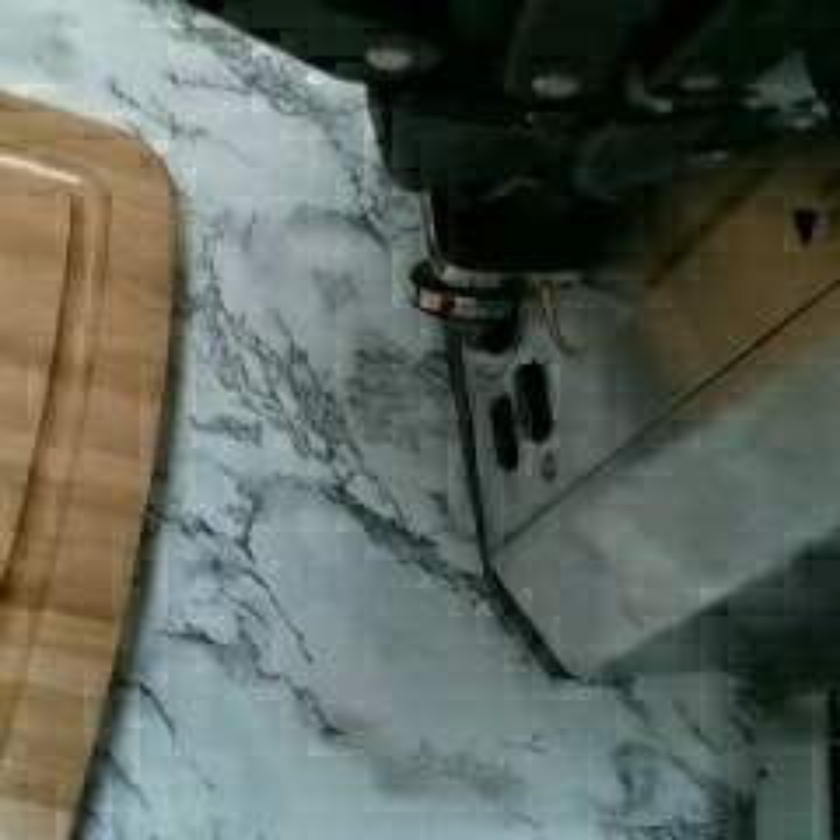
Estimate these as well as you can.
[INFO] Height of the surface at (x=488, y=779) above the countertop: 0.0 cm
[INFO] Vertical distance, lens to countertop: 24.3 cm
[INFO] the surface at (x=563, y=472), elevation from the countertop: 6.7 cm
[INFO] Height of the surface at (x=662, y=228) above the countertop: 11.4 cm
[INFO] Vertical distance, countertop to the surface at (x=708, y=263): 12.1 cm
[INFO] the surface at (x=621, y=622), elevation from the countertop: 5.7 cm
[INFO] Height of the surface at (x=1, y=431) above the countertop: 1.8 cm
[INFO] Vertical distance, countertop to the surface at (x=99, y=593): 1.8 cm
